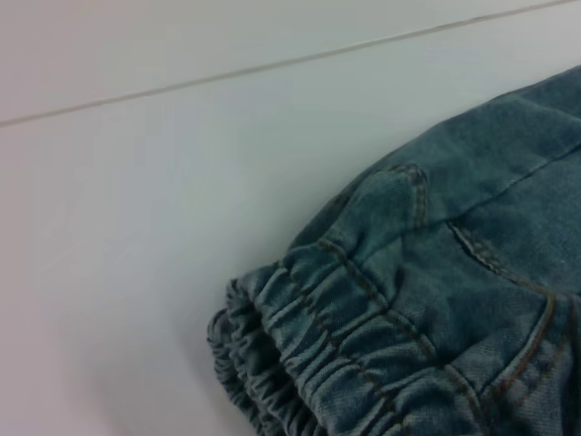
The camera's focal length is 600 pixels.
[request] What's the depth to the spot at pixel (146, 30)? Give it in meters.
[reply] 0.355 m
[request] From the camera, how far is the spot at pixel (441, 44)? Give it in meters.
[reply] 0.378 m
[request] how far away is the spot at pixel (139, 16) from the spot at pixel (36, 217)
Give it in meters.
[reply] 0.159 m
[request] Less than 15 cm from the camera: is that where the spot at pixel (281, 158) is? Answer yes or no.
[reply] no
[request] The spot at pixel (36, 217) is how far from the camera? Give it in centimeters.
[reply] 26.1 cm
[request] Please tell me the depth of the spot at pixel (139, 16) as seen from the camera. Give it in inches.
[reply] 14.3 in
